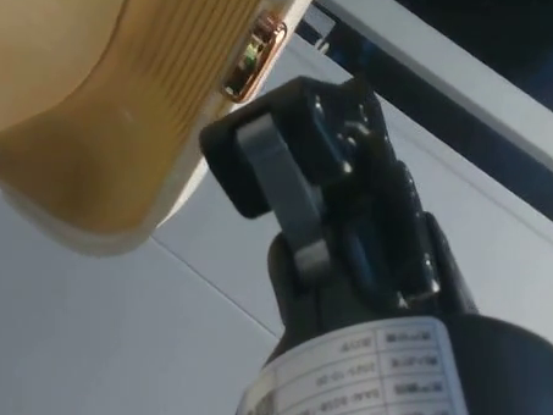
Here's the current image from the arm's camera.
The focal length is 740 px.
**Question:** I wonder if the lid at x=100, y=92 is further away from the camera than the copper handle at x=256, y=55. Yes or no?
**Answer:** Yes.

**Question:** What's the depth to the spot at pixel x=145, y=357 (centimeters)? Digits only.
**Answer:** 126.4

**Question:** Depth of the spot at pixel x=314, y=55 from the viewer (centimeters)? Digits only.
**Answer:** 128.6

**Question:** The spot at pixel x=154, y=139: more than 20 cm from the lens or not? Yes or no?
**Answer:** Yes.

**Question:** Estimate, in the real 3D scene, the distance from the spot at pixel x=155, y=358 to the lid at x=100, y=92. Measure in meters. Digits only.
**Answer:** 0.848

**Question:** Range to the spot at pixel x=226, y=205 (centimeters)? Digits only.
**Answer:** 127.6

